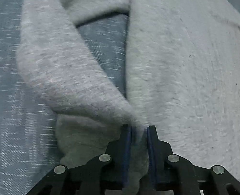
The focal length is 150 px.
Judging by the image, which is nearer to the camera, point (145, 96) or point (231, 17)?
point (145, 96)

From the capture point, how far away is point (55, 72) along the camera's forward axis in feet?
0.34

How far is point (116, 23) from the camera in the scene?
186 mm

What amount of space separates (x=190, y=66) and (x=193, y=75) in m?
0.01

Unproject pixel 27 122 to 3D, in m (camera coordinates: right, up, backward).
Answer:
(-0.089, -0.024, -0.121)

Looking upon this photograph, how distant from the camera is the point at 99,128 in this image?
0.12 meters

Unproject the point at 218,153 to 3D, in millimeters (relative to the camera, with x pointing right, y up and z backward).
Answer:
(134, -80, -162)

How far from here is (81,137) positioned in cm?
12.5

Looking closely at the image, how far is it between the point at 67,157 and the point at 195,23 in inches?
11.23

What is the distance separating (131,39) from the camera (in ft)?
0.54

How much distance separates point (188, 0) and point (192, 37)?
128 mm

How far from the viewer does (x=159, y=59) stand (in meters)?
0.17

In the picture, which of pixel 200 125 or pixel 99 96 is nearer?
pixel 99 96

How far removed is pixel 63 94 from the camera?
10.6 centimetres

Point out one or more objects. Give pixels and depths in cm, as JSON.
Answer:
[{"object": "grey sweater", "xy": [198, 60], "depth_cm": 19.8}]

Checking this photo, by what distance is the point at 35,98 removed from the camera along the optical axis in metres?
0.13

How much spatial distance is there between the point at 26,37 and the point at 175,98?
161mm

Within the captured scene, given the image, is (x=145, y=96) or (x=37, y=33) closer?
(x=37, y=33)
